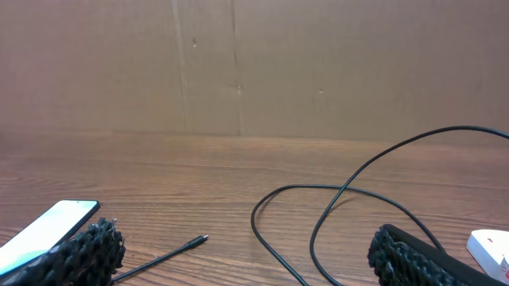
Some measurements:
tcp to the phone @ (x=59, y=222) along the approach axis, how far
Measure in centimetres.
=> About 22.0 centimetres
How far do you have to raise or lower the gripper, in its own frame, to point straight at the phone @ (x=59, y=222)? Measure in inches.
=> Down: 7.7 inches
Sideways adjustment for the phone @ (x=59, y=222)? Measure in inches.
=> Left: 11.3 inches
